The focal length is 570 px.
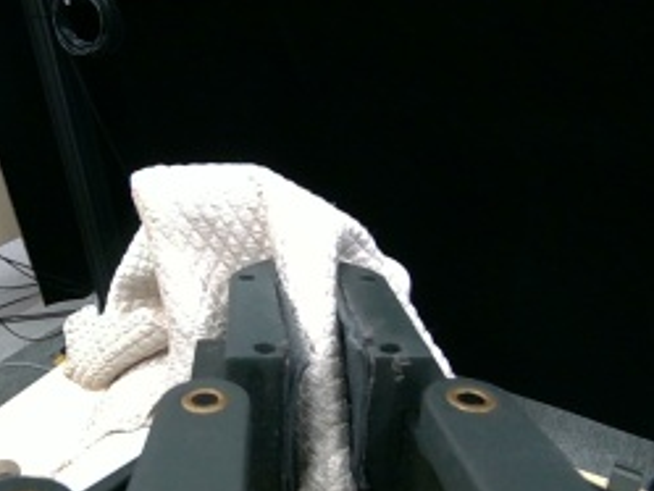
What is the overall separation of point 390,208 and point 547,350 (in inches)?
16.84

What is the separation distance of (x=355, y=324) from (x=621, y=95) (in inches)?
40.14

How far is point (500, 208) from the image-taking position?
112.6 cm

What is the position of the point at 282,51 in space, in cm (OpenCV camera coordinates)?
(-9.5, -39.8, 118.3)

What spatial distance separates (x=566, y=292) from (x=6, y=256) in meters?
1.585

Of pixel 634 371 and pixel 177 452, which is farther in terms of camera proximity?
pixel 634 371

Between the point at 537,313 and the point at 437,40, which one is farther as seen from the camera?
the point at 537,313

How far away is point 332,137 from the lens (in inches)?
47.85

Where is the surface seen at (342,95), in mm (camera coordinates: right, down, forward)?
(27, -298, 1166)

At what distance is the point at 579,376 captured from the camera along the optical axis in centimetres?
119.7

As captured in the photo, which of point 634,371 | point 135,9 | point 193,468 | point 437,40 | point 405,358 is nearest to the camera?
point 193,468

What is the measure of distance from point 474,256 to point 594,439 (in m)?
0.438

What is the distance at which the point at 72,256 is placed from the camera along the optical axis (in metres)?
1.612

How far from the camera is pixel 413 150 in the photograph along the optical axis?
1.153m

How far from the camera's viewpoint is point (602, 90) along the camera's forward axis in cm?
97.4

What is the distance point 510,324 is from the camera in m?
1.217

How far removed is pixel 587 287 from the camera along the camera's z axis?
111.4 centimetres
